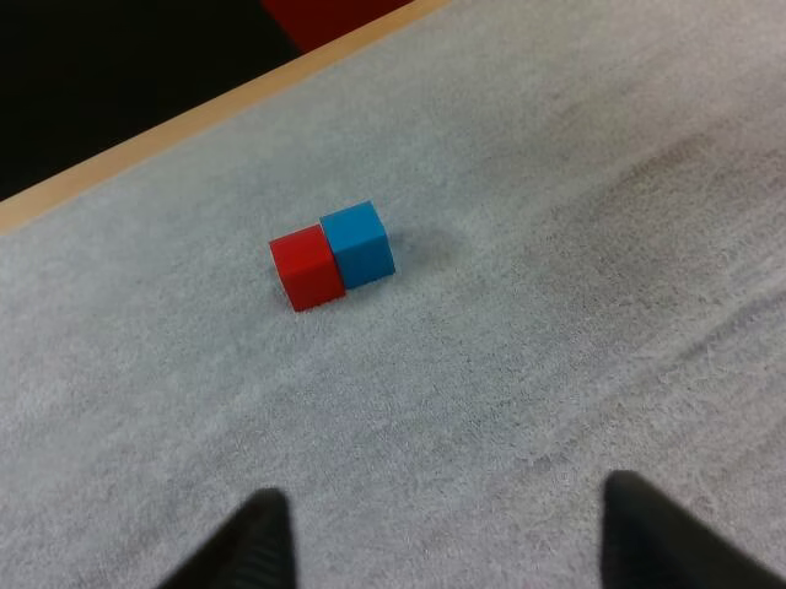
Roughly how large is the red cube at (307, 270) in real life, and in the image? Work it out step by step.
Actual size ≈ 5.3 cm
Endpoints: (294, 233), (320, 303)
Size in pixels = √((320 - 294)² + (303 - 233)²) = 75 px
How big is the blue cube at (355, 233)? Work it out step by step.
Actual size ≈ 5.4 cm
Endpoints: (346, 208), (372, 279)
Size in pixels = √((372 - 346)² + (279 - 208)²) = 76 px
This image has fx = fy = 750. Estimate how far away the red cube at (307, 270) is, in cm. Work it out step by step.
Distance = focal length · actual size / size in pixels = 750 · 5.3 / 75 = 53.0 cm
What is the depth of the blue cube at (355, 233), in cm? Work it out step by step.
Distance = focal length · actual size / size in pixels = 750 · 5.4 / 76 = 53.3 cm
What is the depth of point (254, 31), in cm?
90.8
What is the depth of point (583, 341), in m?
0.485
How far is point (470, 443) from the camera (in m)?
0.452
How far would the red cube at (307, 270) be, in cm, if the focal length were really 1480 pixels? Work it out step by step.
Distance = focal length · actual size / size in pixels = 1480 · 5.3 / 75 = 104.6 cm
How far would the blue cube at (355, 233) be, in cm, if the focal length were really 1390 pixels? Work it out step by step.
Distance = focal length · actual size / size in pixels = 1390 · 5.4 / 76 = 98.8 cm
